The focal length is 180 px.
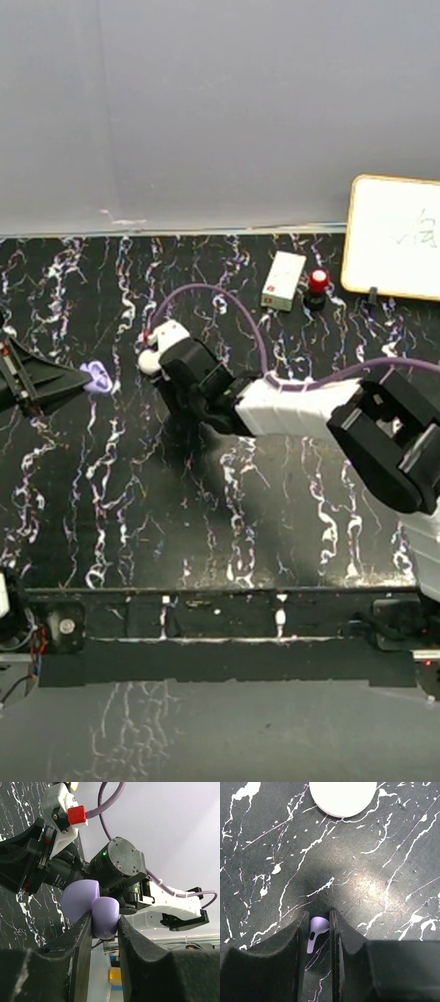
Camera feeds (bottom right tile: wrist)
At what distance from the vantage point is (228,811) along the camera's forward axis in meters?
0.148

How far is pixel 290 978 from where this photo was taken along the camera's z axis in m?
0.067

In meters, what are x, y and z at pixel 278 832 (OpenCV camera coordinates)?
(-0.043, -0.049, 0.149)

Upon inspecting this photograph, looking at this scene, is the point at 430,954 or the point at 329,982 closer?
the point at 430,954

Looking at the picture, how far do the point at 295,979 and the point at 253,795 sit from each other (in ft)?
0.472

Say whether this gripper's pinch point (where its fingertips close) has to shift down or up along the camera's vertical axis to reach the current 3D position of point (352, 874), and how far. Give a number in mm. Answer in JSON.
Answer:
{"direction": "up", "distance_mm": 32}

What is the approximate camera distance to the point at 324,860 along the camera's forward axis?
0.150m

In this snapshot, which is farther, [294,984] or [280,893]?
[280,893]

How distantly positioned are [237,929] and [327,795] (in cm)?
13.2

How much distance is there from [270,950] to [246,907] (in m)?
0.100

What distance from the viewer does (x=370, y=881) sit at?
0.151m

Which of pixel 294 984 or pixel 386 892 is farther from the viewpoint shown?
pixel 386 892

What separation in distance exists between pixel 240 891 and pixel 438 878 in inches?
6.60

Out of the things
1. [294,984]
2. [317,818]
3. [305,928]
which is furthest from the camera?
[317,818]

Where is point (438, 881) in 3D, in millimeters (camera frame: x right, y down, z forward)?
(91, -9, 150)

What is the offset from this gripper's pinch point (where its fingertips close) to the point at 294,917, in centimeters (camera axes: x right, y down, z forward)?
(-2.2, 0.4, 0.5)

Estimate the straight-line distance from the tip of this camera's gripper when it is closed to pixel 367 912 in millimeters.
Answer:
40

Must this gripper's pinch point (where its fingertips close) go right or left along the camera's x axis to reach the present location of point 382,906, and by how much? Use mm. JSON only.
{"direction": "right", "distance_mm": 53}

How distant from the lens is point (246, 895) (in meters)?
0.153

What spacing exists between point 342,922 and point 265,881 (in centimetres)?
7.9

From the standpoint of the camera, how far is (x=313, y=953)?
0.156m

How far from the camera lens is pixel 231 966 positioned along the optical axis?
0.032 metres

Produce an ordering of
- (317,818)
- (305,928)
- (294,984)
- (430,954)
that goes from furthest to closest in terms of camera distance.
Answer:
(317,818) → (305,928) → (294,984) → (430,954)

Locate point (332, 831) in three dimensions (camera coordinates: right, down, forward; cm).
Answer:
(0.2, -4.9, 14.8)

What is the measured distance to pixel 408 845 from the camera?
148mm

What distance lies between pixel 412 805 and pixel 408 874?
0.056m

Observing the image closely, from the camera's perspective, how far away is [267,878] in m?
0.152
